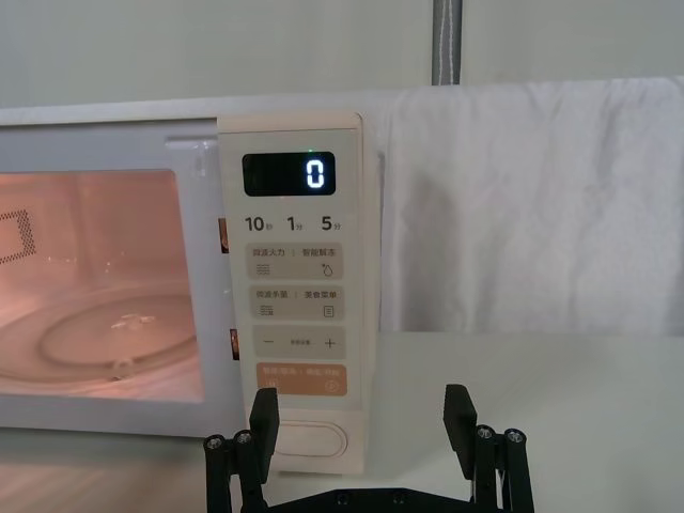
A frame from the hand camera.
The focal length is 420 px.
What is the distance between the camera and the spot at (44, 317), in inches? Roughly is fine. 18 inches
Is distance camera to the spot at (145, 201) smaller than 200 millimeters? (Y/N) N
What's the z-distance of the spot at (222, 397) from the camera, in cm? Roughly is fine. 28 centimeters
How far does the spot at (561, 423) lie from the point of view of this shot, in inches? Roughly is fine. 14 inches
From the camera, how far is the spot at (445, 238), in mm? 584 millimeters
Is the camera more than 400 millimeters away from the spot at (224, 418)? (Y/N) N
